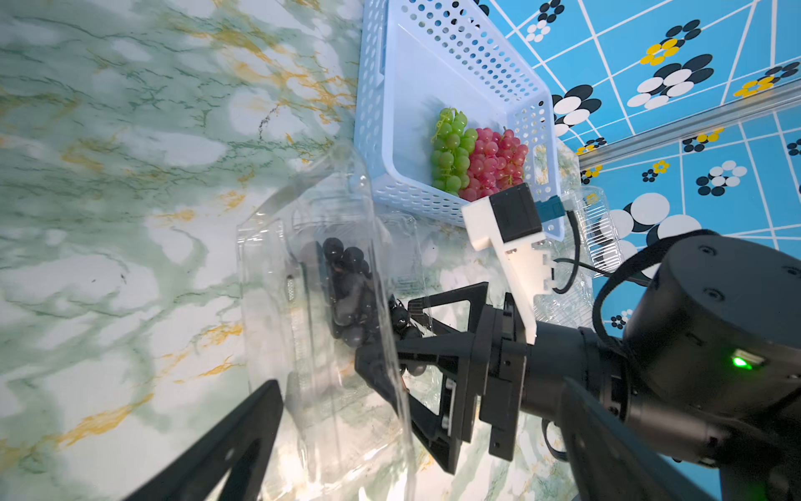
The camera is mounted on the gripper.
Prompt: distance left right from fingers to the basket at (440, 59)?
Response: right by 4.1 cm

Prompt: up or down in the picture so the gripper points at the basket at (440, 59)
Response: up

Prompt: How far must the end effector move forward until its tips are level with the basket at (440, 59)?
Response: 42.9 cm

